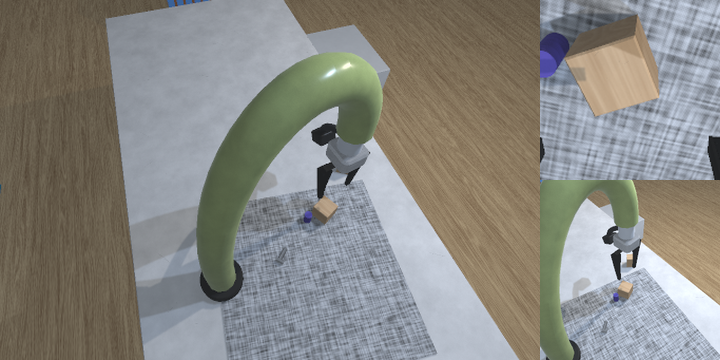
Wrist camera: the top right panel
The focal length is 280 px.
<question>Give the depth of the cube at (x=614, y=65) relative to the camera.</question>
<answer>15.5 centimeters or so.</answer>
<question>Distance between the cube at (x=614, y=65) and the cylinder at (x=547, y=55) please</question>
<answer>About 4.1 centimeters, straight-line.</answer>
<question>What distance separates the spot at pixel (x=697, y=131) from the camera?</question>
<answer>Estimated at 22.7 centimeters.</answer>
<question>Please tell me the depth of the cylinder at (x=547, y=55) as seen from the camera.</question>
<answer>That's 16.7 centimeters.</answer>
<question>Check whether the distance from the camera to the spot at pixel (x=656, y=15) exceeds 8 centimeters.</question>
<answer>yes</answer>
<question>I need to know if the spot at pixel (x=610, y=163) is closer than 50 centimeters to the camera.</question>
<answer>yes</answer>
